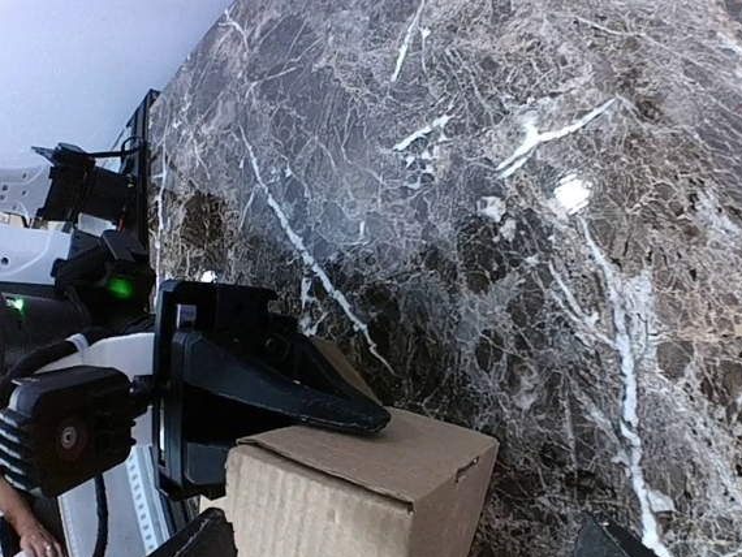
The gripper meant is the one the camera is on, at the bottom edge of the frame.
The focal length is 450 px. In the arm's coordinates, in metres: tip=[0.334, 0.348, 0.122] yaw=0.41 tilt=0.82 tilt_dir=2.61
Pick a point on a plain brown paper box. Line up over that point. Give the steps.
Plain brown paper box: pixel (354, 527)
Going straight down, the gripper lands at: (429, 528)
Gap right in the image ≈ -0.019 m
Gap up in the image ≈ -0.001 m
Image right, in the arm's axes = (cos(yaw), sin(yaw)) = (cos(0.41), sin(0.41)) = (0.917, 0.399)
Image up, in the arm's axes = (-sin(yaw), cos(yaw)) = (-0.399, 0.917)
Move = gap right × image right + gap up × image up = -0.019 × (0.917, 0.399) + (-0.001) × (-0.399, 0.917) = (-0.017, -0.008) m
Target = tip + move = (0.334, 0.348) + (-0.017, -0.008) = (0.317, 0.340) m
Length of the move = √((-0.017)² + (-0.008)²) = 0.019 m
Lined up to begin with (within 0.02 m)? 0.019 < 0.02, so yes
